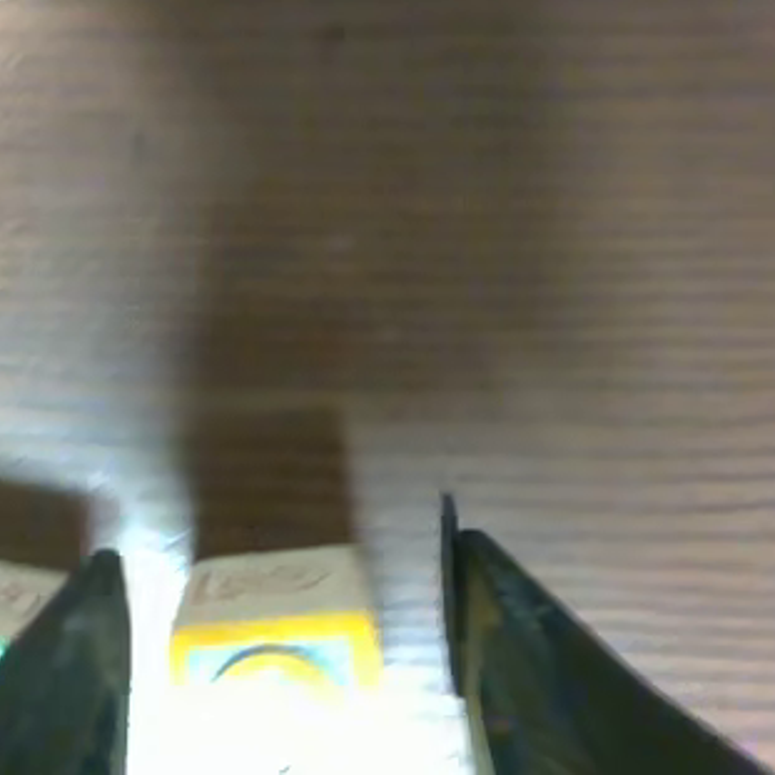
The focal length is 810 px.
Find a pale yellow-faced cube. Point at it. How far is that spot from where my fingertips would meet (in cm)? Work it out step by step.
Where the fingertips would meet: at (269, 619), depth: about 9.5 cm
Pale yellow-faced cube: at (275, 629), depth: about 11.1 cm
Ahead = object depth - fingertip depth = 11.1 - 9.5 = 1.6 cm
Right of the fingertips: about 0.1 cm
Down from the fingertips: about 0.7 cm
Straight-line distance = sqrt(ahead^2 + right^2 + down^2) = sqrt(1.6^2 + 0.1^2 + 0.7^2) = 1.7 cm
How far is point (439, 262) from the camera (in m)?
0.140
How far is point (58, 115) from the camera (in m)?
0.141
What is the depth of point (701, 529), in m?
0.140
